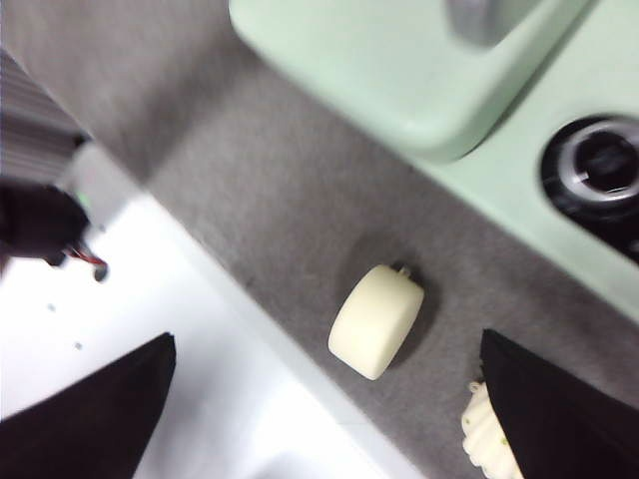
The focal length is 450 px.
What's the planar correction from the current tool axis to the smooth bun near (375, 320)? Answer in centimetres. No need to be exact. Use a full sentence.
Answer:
To center the smooth bun near (375, 320) on the tool axis, the gripper moves 3 cm to the right and 6 cm down.
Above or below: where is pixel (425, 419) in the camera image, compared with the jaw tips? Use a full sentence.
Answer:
In the camera image, pixel (425, 419) is below the jaw tips.
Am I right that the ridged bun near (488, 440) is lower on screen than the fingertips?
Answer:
Yes.
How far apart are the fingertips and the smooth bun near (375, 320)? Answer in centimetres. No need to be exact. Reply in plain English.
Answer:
Straight-line range from the fingertips to the smooth bun near (375, 320): 13 cm.
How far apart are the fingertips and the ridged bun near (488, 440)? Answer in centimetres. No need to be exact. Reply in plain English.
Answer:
Straight-line range from the fingertips to the ridged bun near (488, 440): 16 cm.
